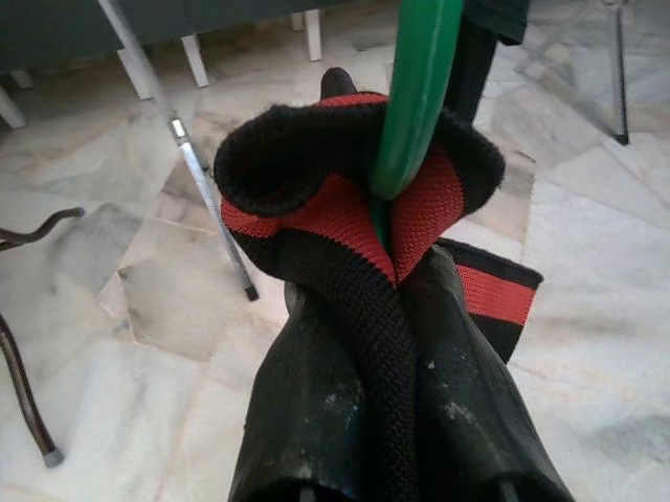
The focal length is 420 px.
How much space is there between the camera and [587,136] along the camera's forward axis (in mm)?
1160

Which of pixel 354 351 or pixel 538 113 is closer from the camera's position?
pixel 354 351

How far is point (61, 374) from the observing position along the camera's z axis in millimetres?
835

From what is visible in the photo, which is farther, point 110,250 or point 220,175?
point 110,250

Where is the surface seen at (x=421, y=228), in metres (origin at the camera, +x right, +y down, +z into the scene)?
(0.014, -0.004, 0.070)

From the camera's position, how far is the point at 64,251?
1015mm

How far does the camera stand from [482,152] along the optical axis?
63 millimetres

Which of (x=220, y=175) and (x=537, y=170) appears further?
(x=537, y=170)

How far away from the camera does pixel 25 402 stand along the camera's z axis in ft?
2.351

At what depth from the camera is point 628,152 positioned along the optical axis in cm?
111.5

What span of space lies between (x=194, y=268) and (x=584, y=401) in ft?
2.761

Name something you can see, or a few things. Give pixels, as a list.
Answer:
- green hanger hook (416, 94)

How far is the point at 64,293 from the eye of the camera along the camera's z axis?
0.943 metres

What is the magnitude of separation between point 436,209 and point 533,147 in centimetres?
123.0

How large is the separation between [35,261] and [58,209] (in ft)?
0.568

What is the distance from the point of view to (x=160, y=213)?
107.0cm

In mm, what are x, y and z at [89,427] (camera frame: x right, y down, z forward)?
(-462, 321, 779)

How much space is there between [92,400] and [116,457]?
12.6cm
